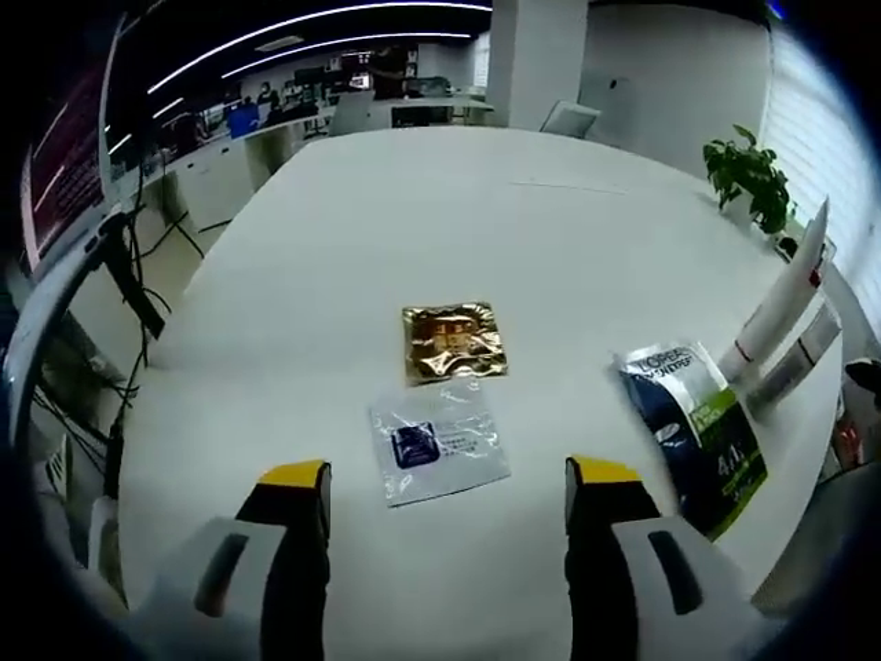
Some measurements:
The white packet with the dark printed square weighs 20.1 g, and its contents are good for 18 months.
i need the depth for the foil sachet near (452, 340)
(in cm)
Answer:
19.5 centimeters
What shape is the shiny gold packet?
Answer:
The gold packet is roughly square.
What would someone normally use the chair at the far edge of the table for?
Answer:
Sitting on.
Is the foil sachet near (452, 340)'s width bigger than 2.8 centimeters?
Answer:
yes
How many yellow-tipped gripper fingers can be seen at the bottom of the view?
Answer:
There are two yellow-tipped gripper fingers.
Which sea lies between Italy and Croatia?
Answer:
The Adriatic Sea.
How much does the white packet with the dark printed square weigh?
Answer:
The white packet weighs 20.1 g.
